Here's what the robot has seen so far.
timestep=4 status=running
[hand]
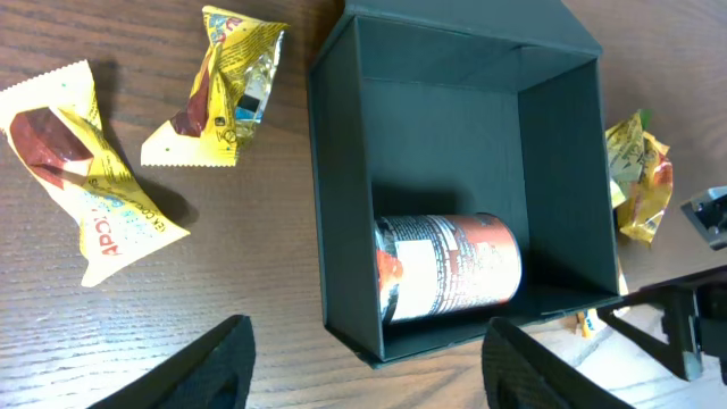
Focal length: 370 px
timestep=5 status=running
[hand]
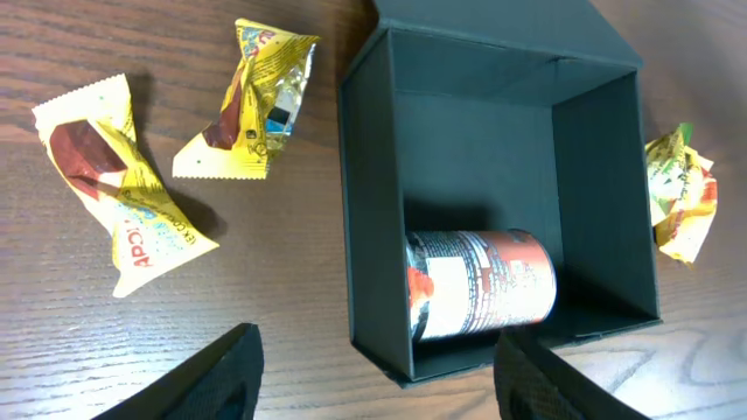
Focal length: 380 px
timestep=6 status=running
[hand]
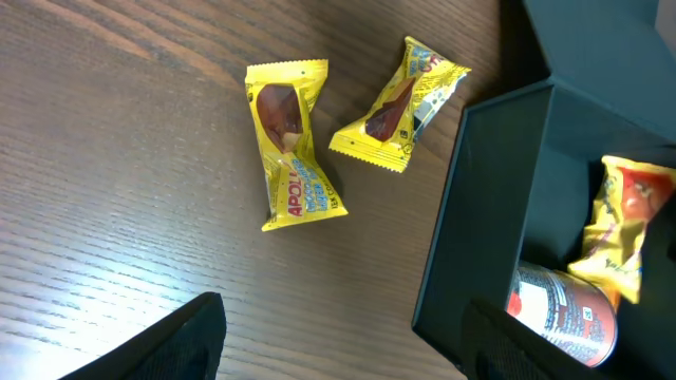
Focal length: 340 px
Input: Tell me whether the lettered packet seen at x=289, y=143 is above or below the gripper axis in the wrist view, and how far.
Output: Up 0.6 cm
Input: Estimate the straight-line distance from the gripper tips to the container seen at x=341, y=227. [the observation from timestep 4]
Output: 12.9 cm
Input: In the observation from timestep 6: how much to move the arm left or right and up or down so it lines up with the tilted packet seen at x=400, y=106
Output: Right 3.9 cm, up 2.4 cm
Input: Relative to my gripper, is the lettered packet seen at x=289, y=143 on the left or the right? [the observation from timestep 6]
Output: Left
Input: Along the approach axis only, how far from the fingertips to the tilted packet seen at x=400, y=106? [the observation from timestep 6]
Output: 15.3 cm
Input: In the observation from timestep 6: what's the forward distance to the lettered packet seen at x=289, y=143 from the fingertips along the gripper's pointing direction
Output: 13.1 cm
